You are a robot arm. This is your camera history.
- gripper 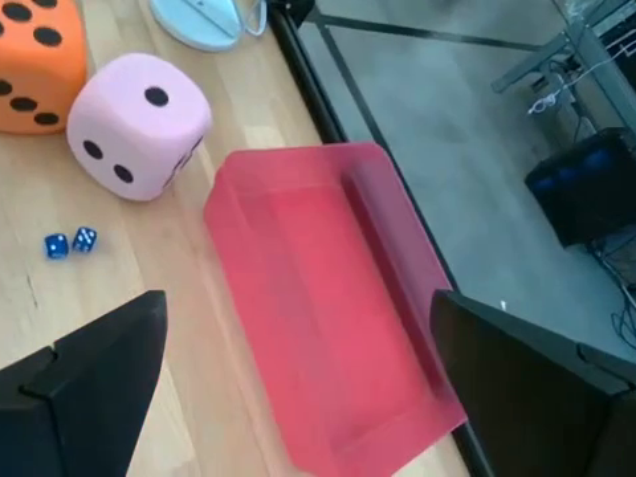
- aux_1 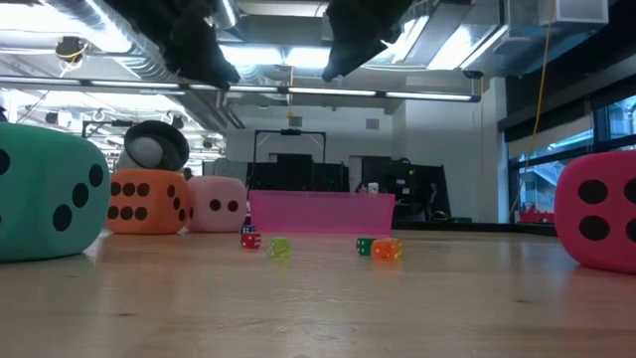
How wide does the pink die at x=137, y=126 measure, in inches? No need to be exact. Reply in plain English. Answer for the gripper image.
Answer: The pink die at x=137, y=126 has a width of 3 inches.
